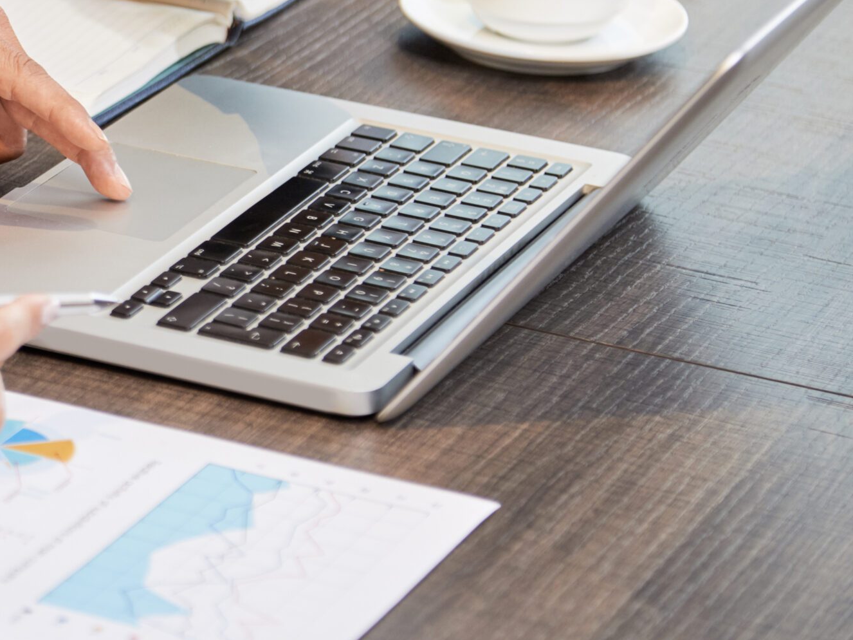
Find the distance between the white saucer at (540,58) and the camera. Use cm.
146.9 centimetres
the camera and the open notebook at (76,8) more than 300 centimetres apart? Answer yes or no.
no
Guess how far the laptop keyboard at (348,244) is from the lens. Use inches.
50.2 inches
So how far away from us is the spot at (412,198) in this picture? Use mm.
1319 millimetres
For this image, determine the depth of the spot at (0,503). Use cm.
112.7 centimetres
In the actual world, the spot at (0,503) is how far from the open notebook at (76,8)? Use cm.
51.1 centimetres
